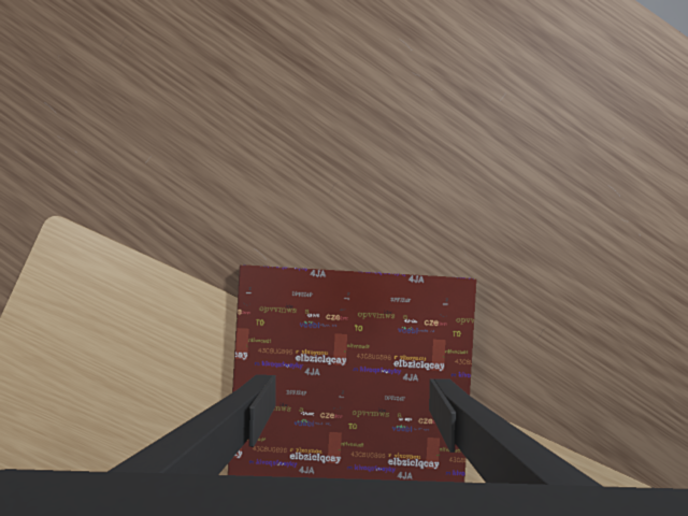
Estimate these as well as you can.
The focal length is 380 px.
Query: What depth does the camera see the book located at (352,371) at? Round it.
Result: Approx. 9 in.
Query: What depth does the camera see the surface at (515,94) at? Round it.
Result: Approx. 10 in.
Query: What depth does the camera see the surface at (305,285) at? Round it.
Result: Approx. 9 in.
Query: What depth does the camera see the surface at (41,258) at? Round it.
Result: Approx. 10 in.
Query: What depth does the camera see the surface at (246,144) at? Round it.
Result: Approx. 10 in.
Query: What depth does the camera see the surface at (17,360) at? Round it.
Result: Approx. 10 in.
